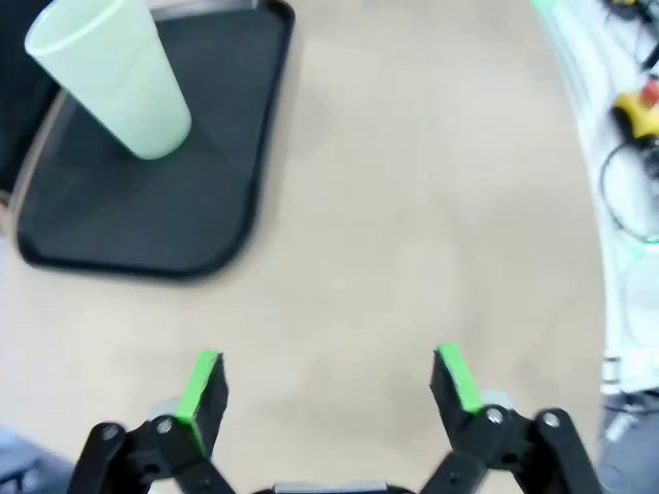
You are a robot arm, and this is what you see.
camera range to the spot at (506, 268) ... 27.3 cm
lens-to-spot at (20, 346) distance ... 26.3 cm
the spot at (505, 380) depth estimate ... 24.9 cm
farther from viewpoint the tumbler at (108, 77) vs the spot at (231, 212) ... the spot at (231, 212)
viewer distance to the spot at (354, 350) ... 25.9 cm
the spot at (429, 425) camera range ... 24.3 cm
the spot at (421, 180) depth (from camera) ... 29.6 cm
